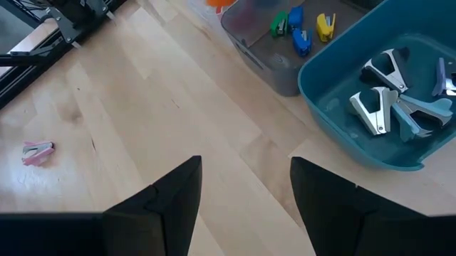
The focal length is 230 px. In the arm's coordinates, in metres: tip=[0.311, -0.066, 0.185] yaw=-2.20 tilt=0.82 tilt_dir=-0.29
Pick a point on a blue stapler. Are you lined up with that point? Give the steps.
Blue stapler: pixel (301, 39)
Spot straight below the gripper: (289, 202)
Offset right in the image ≈ 0.042 m
Offset up in the image ≈ 0.223 m
Image right, in the arm's axes = (cos(yaw), sin(yaw)) = (cos(-2.20), sin(-2.20)) = (-0.589, -0.808)
Image up, in the arm's axes = (-sin(yaw), cos(yaw)) = (0.808, -0.589)
Move = offset right × image right + offset up × image up = 0.042 × (-0.589, -0.808) + 0.223 × (0.808, -0.589) = (0.155, -0.165) m
Goal = tip + move = (0.311, -0.066) + (0.155, -0.165) = (0.466, -0.231) m
Length of the move = √(0.155² + (-0.165)²) = 0.226 m
Lined up (within 0.02 m)? 0.226 ≥ 0.02, so no
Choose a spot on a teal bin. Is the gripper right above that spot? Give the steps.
Teal bin: pixel (412, 24)
Spot straight below the gripper: (289, 202)
Offset right in the image ≈ 0.173 m
Offset up in the image ≈ 0.205 m
Image right, in the arm's axes = (cos(yaw), sin(yaw)) = (cos(-2.20), sin(-2.20)) = (-0.589, -0.808)
Image up, in the arm's axes = (-sin(yaw), cos(yaw)) = (0.808, -0.589)
Move = offset right × image right + offset up × image up = 0.173 × (-0.589, -0.808) + 0.205 × (0.808, -0.589) = (0.064, -0.261) m
Goal = tip + move = (0.311, -0.066) + (0.064, -0.261) = (0.375, -0.327) m
Length of the move = √(0.064² + (-0.261)²) = 0.269 m
Lined up (within 0.02 m)? 0.269 ≥ 0.02, so no
